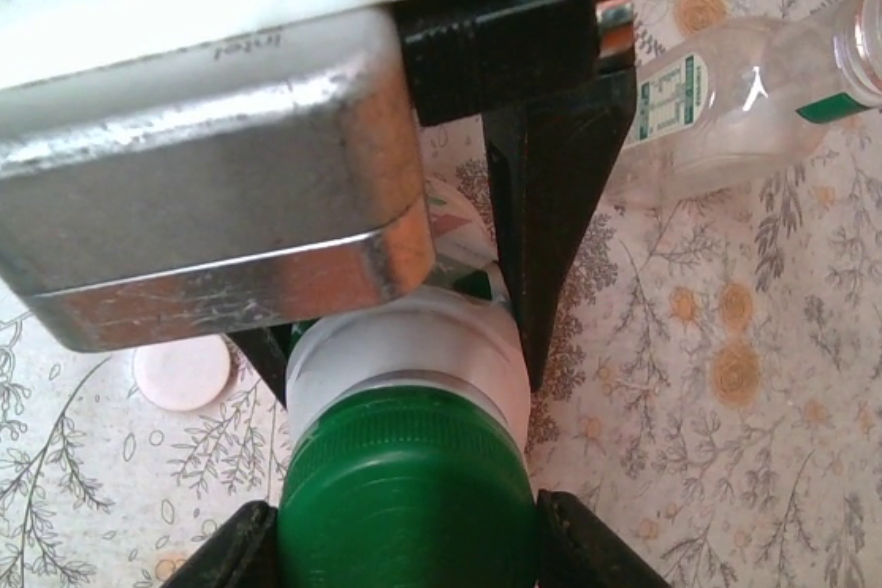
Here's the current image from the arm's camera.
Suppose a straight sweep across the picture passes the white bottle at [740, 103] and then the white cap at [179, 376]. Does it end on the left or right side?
left
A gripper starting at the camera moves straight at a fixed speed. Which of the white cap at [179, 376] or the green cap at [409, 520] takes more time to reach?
the white cap
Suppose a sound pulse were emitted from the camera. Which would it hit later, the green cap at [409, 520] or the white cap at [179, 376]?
the white cap
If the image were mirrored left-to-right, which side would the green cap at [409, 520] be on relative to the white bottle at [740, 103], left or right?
right
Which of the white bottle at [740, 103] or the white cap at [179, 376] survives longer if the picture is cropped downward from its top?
the white cap
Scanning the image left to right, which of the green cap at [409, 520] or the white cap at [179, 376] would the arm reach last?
the green cap
